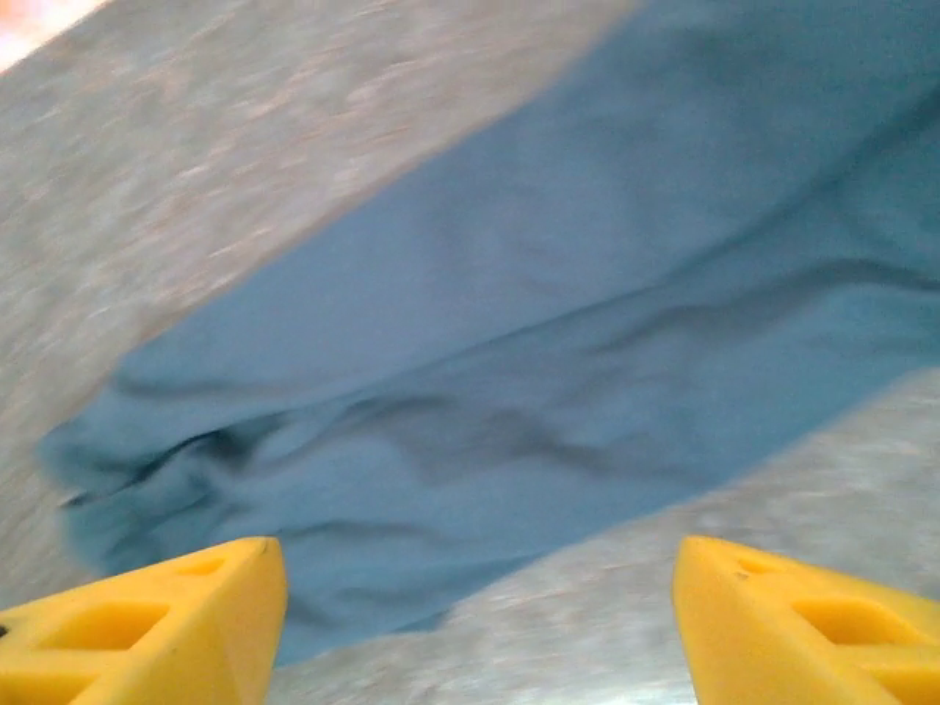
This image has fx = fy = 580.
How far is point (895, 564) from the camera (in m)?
0.220
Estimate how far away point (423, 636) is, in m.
0.284
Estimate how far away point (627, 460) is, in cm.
25.6
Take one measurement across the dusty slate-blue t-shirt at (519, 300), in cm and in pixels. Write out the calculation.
Real span ≈ 19.9 cm
Opposite edges: (439, 156), (640, 515)
Span in pixels = sqrt((640 - 439)^2 + (515 - 156)^2) = 411 px
